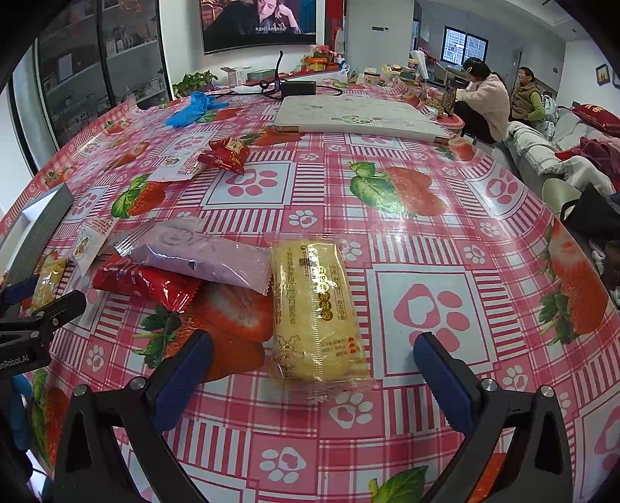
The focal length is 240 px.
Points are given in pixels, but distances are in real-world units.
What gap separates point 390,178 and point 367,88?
45.2cm

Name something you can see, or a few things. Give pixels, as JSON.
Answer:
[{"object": "clear-wrapped yellow cake", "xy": [316, 310]}]

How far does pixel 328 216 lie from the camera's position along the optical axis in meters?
0.168

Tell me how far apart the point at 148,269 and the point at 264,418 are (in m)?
0.100

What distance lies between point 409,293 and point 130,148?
1.522 ft

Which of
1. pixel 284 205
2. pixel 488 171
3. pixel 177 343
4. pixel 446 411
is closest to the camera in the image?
pixel 446 411

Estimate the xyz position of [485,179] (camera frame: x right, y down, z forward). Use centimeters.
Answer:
(19.0, -9.4, 20.0)

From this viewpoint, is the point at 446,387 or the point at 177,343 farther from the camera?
the point at 177,343

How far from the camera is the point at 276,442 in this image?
0.269ft

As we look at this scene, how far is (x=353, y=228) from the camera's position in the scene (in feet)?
0.526

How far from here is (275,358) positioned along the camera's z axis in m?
0.097

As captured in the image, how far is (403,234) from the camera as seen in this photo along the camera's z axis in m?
0.157

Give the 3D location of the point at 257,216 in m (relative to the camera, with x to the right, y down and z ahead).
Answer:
(-0.040, -0.035, 0.167)

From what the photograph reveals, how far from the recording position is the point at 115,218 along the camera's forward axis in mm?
174

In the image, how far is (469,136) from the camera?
1.605 meters

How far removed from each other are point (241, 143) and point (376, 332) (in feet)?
0.666

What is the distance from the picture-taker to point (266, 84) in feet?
1.384

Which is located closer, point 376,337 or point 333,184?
point 376,337
